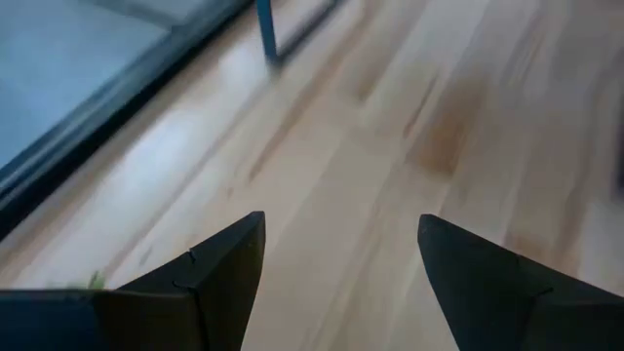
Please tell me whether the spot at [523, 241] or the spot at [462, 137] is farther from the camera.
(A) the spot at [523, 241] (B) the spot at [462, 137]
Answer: (B)
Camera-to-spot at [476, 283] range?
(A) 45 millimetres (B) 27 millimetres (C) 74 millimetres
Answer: (C)
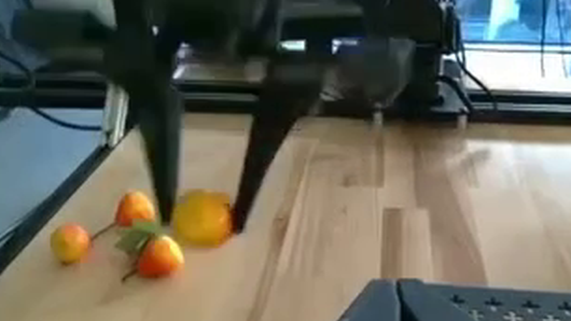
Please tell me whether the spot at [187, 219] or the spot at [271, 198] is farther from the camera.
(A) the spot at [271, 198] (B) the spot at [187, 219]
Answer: (A)
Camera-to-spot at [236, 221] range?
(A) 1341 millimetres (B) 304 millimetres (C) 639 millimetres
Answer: (B)
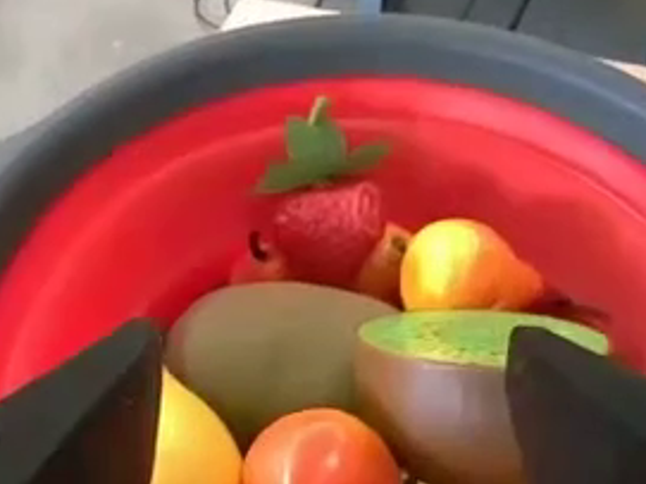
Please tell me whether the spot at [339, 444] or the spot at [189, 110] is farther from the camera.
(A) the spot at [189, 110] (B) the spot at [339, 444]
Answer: (A)
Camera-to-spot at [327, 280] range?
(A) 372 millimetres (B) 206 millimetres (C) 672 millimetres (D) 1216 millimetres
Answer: (B)
